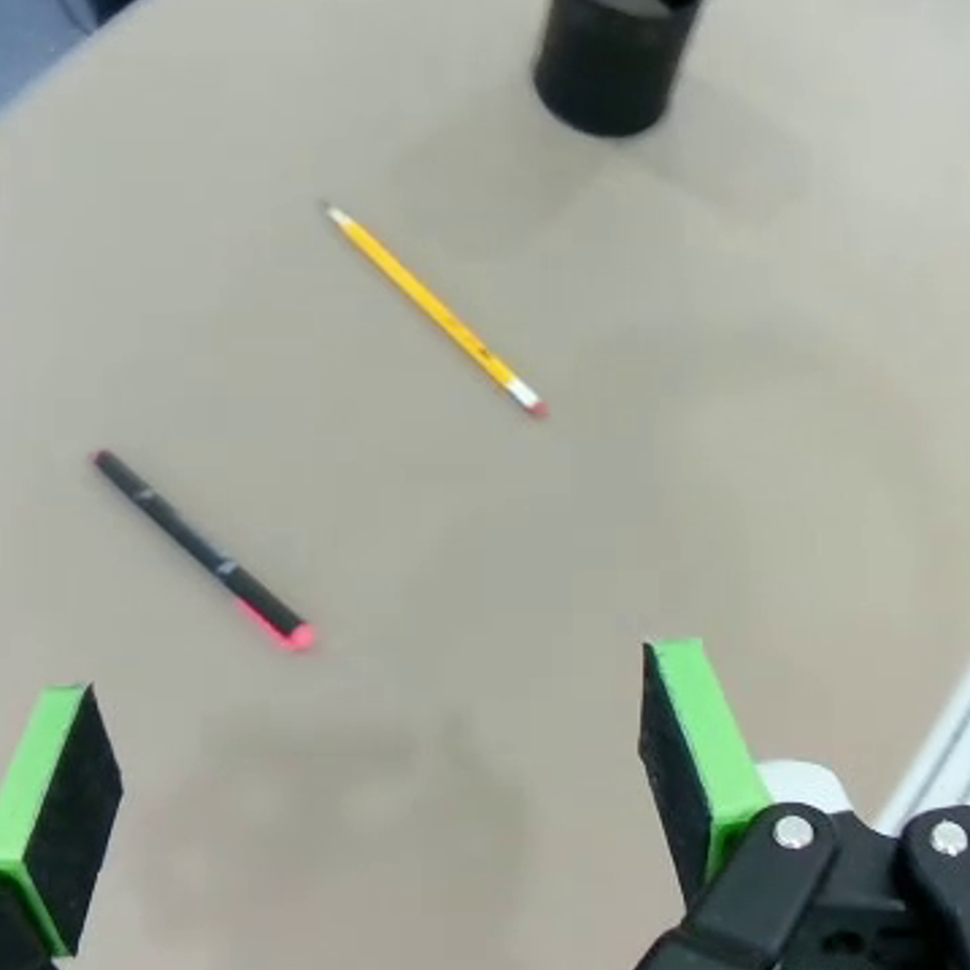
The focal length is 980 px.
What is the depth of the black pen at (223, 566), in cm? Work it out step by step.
Real size ≈ 13.3 cm
Edge pixels: (105, 452), (307, 647)
Size in pixels = √((307 - 105)² + (647 - 452)²) = 281 px
Distance = focal length · real size / size in pixels = 980 · 13.3 / 281 = 46.4 cm
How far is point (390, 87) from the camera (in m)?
0.54
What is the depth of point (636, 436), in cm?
46.5
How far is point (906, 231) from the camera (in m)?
0.51
